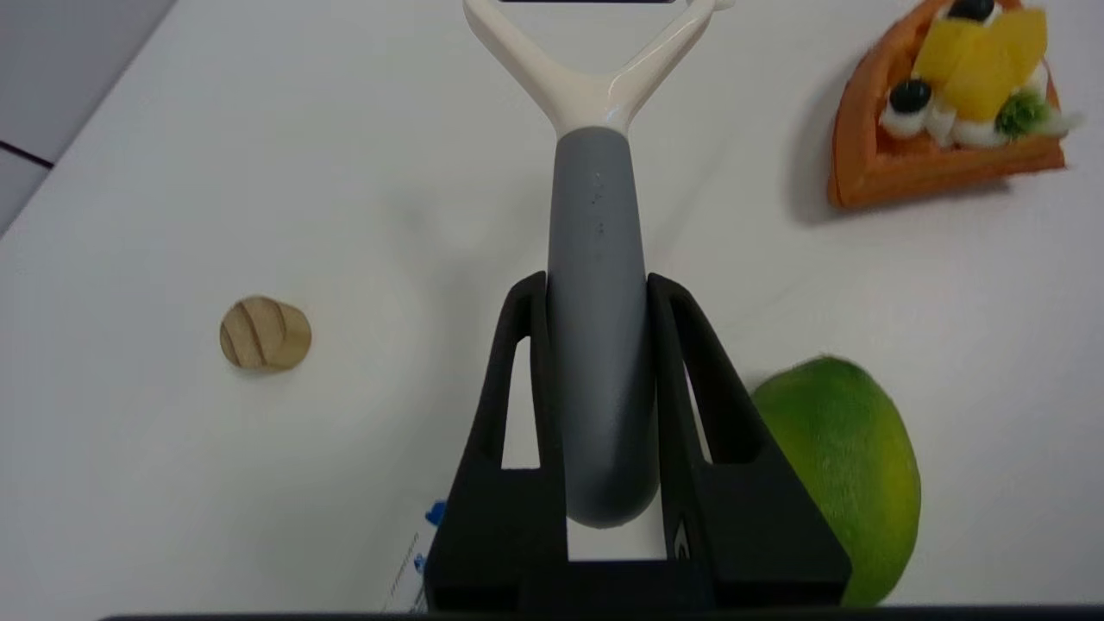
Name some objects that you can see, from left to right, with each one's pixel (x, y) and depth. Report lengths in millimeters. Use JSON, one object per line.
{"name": "small wooden cylinder", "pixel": [257, 332], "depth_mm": 241}
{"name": "blue and white object", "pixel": [406, 594], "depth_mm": 219}
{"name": "green mango", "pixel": [845, 439], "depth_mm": 166}
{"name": "waffle with fruit", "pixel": [957, 94], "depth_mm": 192}

